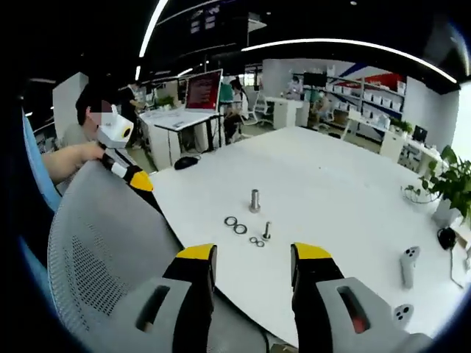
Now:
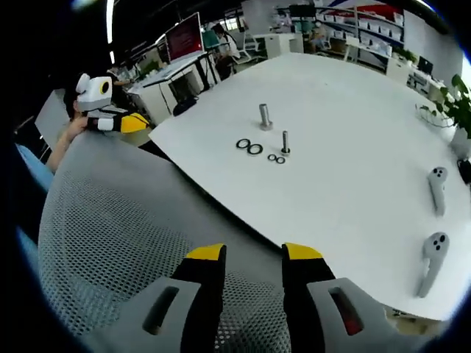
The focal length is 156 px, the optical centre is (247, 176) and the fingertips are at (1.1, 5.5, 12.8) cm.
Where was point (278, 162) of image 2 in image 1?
[258, 245]
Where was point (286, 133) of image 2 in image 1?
[269, 224]
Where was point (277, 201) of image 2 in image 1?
[250, 279]
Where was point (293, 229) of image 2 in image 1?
[264, 306]
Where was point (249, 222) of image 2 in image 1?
[223, 291]
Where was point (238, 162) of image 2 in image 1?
[223, 238]
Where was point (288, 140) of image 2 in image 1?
[270, 229]
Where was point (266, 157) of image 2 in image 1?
[248, 238]
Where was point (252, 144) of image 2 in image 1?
[238, 223]
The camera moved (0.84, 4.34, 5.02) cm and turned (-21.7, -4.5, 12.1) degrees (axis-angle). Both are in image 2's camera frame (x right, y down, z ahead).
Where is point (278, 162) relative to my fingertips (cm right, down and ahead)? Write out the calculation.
Match in image 1: (258, 245)
Lens distortion: too large to triangulate
Depth ≈ 31.0 cm
Right of the camera = (x - centre x) · depth / focal length = (278 - 247) · 31.0 / 156 = 6.2 cm
Down from the camera = (y - centre y) · depth / focal length = (162 - 176) · 31.0 / 156 = -2.8 cm
Offset = (right, down, depth) - fingertips = (6.2, -2.8, 31.0) - (1.1, 5.5, 12.8) = (5.1, -8.3, 18.2) cm
Between the fingers? no
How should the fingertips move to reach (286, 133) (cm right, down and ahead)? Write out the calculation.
Match in image 1: (269, 224)
Lens distortion: too large to triangulate
Depth ≈ 29.1 cm
Right of the camera ≈ 7.7 cm
Down from the camera ≈ -8.4 cm
Offset = (right, down, depth) - fingertips = (7.7, -8.4, 29.1) - (1.1, 5.5, 12.8) = (6.6, -13.9, 16.3) cm
Between the fingers? no
